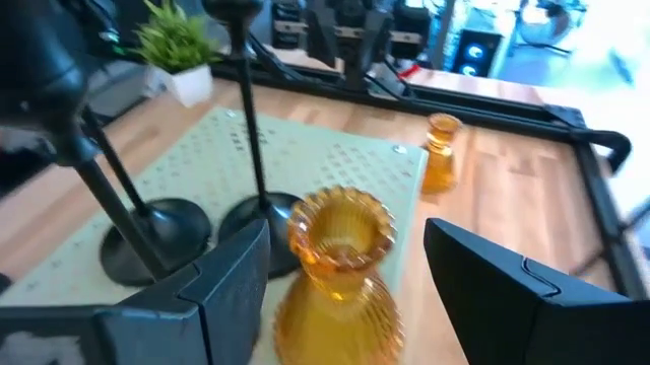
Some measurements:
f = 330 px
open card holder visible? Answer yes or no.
No
